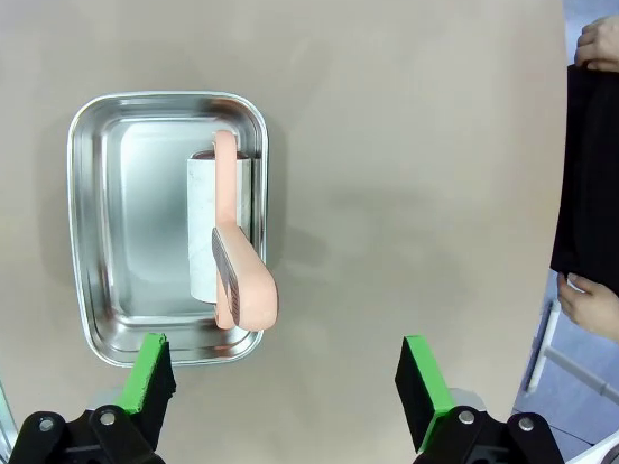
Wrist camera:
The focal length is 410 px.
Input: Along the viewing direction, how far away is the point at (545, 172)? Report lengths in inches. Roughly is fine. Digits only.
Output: 15
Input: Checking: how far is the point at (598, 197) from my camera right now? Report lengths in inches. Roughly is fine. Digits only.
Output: 19
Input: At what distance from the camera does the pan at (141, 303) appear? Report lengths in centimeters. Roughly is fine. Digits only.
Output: 30
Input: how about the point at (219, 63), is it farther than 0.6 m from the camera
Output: No.
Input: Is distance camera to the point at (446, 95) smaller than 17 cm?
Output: No.
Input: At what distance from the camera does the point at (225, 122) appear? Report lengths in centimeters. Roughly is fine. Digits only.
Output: 29
